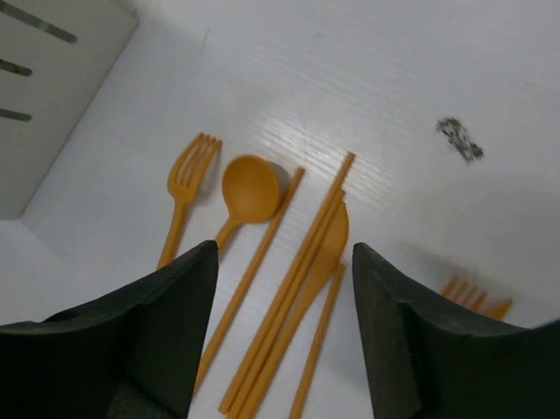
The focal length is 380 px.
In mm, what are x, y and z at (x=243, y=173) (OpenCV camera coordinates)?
(-22, -22, 231)

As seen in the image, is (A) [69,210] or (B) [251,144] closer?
(B) [251,144]

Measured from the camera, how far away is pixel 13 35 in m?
0.21

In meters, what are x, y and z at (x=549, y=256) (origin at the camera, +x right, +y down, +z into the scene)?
(0.139, 0.024, 0.186)

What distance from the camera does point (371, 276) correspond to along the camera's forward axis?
10.5cm

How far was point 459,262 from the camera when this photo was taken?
0.20 meters

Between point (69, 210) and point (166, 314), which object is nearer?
point (166, 314)

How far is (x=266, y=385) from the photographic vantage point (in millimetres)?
240

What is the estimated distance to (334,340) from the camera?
8.89 inches

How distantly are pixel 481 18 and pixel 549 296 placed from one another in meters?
0.15

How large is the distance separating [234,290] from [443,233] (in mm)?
134

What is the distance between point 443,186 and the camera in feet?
0.67

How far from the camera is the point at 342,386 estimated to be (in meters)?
0.23

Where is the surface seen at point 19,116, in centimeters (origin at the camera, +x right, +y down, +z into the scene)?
(-17.0, -6.1, 25.1)

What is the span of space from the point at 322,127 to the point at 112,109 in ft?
0.53

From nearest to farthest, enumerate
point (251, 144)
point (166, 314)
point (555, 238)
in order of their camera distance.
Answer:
1. point (166, 314)
2. point (555, 238)
3. point (251, 144)

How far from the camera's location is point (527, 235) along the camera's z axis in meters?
0.19

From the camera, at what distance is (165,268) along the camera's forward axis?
0.369 feet

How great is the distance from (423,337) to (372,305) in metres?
0.04

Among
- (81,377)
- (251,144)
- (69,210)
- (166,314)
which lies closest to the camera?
(81,377)

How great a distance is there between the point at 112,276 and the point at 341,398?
0.18 meters

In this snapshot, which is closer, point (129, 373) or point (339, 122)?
point (129, 373)
